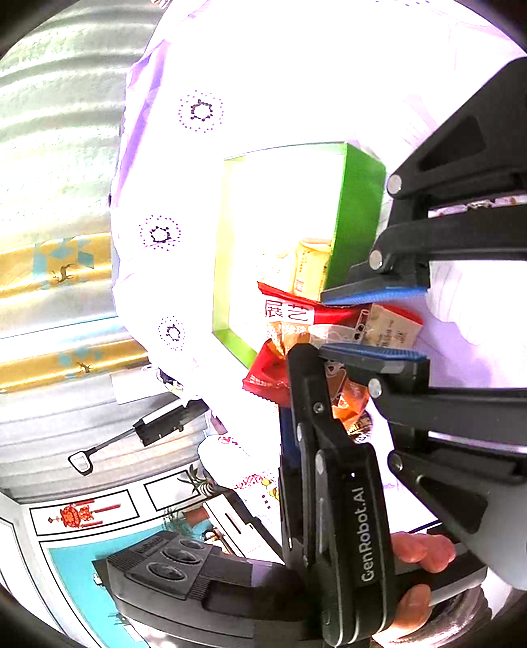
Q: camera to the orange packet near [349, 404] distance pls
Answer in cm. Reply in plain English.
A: Roughly 22.0 cm.
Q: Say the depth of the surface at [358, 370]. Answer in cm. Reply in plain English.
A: Maybe 8.6 cm.
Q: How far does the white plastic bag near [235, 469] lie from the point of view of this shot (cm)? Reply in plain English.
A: The camera is 77.1 cm from the white plastic bag near [235, 469].
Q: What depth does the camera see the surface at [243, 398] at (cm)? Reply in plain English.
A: Maybe 49.3 cm.
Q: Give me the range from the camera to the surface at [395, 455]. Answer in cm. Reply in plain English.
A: Somewhere near 6.2 cm.
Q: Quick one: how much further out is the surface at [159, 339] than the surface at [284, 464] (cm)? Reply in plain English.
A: Just about 57.0 cm.
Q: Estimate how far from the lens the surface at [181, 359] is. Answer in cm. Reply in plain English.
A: Maybe 67.5 cm.
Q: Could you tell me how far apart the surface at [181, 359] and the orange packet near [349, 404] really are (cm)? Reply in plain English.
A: My estimate is 55.6 cm.
